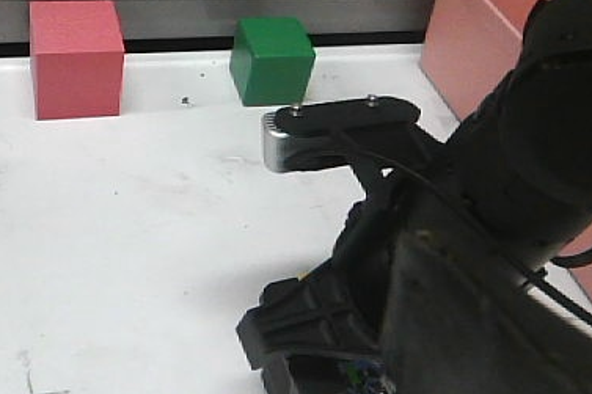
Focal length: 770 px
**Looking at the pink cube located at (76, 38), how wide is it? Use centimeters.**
6.0 cm.

